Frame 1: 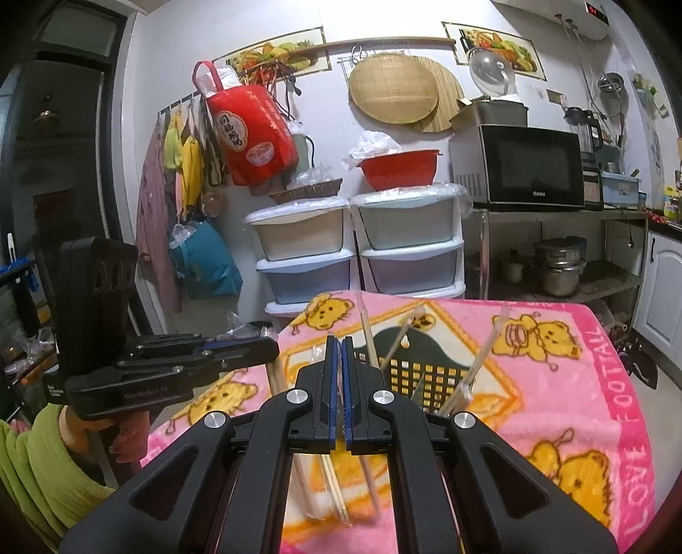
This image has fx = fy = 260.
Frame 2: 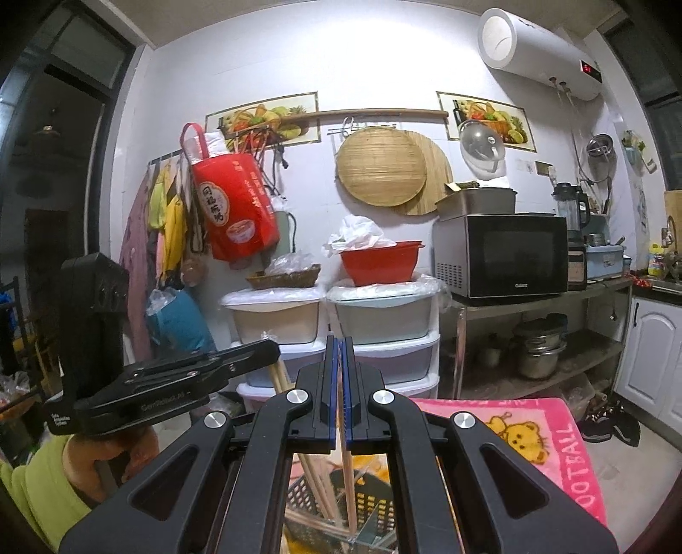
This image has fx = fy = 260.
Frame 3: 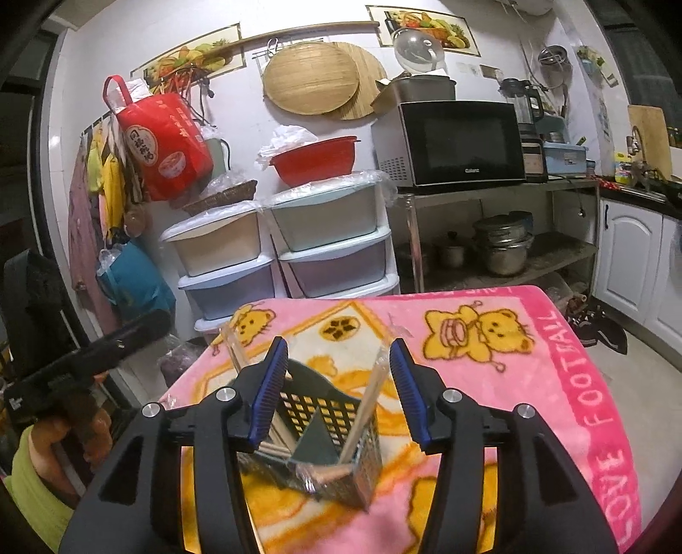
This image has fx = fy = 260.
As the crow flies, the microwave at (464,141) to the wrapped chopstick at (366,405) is 29.7 in.
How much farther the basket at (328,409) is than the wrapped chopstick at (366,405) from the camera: 1.8 in.
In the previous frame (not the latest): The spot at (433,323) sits 31.3 in from the camera.
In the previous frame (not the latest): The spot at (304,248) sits 43.3 in from the camera.
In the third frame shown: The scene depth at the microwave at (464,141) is 24.7 in.
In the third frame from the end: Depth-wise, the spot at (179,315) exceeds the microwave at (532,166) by 25.9 in.
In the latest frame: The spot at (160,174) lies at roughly 27.6 in from the camera.
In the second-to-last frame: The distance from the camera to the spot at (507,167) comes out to 40.6 in.
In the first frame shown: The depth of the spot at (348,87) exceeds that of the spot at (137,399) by 32.1 in.
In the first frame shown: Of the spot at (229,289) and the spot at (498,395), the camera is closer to the spot at (498,395).
